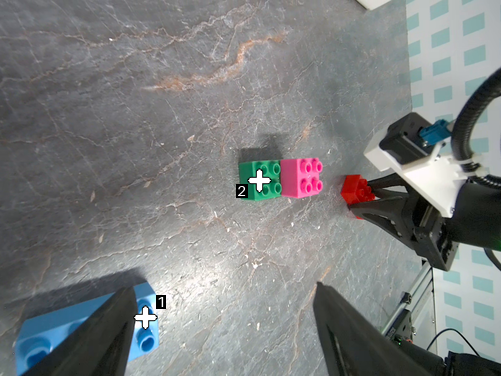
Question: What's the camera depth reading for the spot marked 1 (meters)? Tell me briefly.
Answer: About 0.123 metres.

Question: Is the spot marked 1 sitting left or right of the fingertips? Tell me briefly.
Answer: Should be left.

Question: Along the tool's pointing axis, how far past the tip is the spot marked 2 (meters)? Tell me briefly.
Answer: Around 0.100 metres to go.

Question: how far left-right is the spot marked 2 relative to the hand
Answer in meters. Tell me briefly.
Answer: 0.032 metres to the right, more or less.

